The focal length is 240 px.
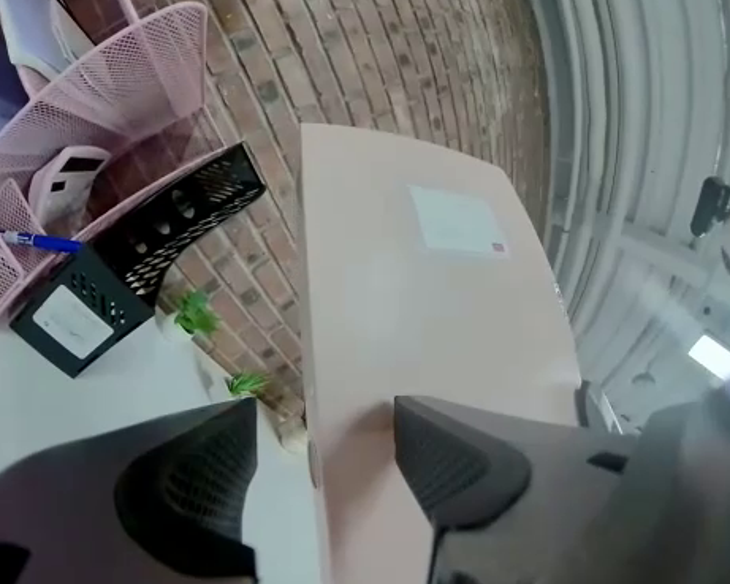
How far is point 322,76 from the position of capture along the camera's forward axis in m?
0.366

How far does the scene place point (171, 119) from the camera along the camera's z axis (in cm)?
24.3

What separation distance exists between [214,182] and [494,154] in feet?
3.022

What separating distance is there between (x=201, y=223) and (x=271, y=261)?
0.191m

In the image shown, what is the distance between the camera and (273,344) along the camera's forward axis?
592mm

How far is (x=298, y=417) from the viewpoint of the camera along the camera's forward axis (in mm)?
604

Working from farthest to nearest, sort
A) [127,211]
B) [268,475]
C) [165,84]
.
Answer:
1. [268,475]
2. [127,211]
3. [165,84]

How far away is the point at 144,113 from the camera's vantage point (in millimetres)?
162

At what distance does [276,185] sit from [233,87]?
20.1cm

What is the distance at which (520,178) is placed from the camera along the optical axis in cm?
95.2

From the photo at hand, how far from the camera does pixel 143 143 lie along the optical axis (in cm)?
24.7

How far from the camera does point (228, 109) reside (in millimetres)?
307

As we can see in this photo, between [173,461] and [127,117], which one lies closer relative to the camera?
[173,461]

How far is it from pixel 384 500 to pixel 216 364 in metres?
0.549

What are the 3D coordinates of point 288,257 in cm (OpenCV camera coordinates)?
(-16.8, -7.8, 51.0)

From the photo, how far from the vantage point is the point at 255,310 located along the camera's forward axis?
0.520 metres

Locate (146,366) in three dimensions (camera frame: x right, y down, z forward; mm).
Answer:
(-308, 114, 250)

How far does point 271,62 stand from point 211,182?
25.5cm

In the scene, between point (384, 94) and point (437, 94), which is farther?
point (437, 94)

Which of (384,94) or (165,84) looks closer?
(165,84)

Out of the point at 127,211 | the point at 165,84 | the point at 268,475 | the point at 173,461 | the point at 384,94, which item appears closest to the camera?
the point at 173,461

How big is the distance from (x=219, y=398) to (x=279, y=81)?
61.1 centimetres

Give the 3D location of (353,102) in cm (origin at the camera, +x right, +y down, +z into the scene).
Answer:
(-1.0, -40.5, 42.7)
